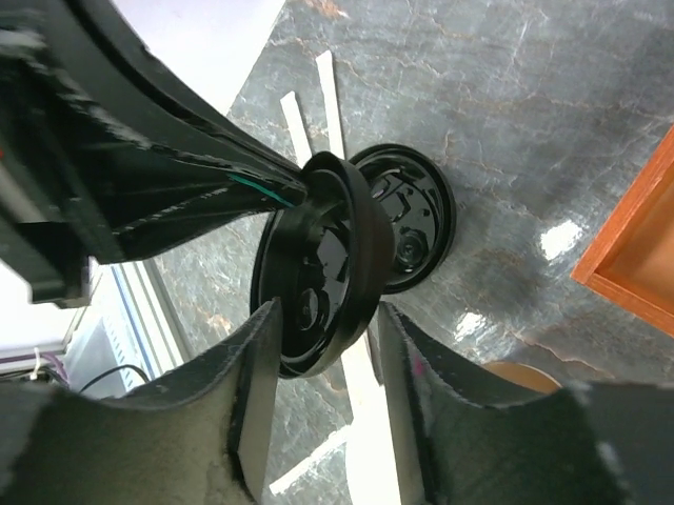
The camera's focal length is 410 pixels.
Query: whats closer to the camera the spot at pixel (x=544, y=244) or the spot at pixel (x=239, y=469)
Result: the spot at pixel (x=239, y=469)
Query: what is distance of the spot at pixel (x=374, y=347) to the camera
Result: about 0.274m
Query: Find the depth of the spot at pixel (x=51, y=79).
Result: about 0.085m
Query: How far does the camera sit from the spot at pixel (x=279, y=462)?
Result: about 0.333m
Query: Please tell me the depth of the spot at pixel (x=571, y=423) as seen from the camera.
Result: about 0.035m
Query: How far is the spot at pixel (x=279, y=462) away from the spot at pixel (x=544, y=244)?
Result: about 0.262m
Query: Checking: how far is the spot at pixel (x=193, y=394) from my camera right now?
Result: about 0.070m
